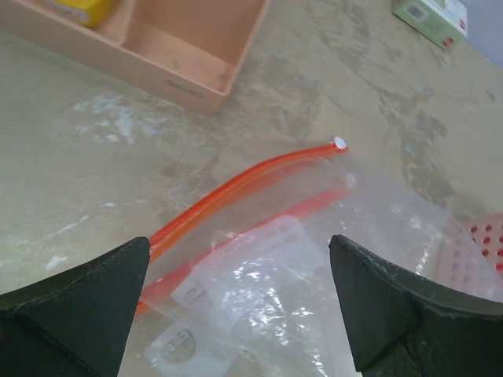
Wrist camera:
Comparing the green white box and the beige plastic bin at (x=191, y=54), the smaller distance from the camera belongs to the beige plastic bin.
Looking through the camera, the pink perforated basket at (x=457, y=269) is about 329 millimeters away.
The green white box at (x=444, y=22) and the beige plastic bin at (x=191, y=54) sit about 359 millimeters from each other.
